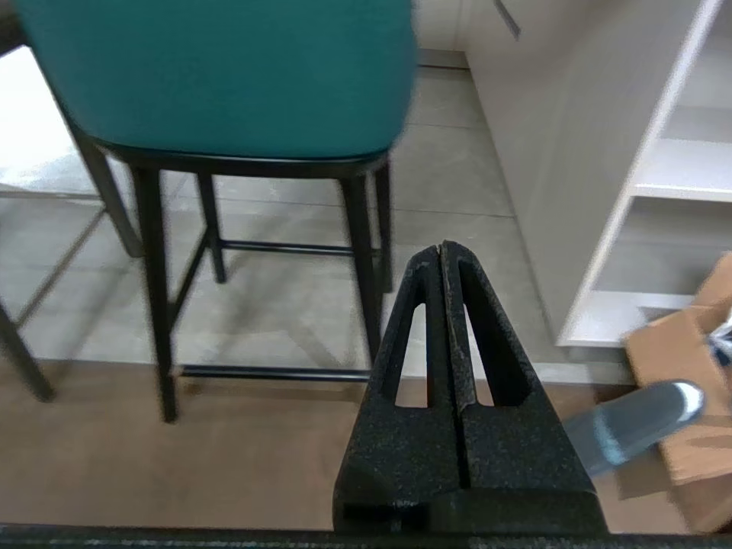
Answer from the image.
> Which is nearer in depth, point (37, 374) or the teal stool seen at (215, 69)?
The teal stool seen at (215, 69).
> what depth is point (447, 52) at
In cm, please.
230.1 centimetres.
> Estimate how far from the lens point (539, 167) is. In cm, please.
111.1 centimetres.
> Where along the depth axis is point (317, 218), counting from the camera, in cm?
141.5 centimetres.
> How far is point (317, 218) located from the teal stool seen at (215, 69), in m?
0.942 metres.
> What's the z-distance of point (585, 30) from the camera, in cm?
85.9 centimetres.
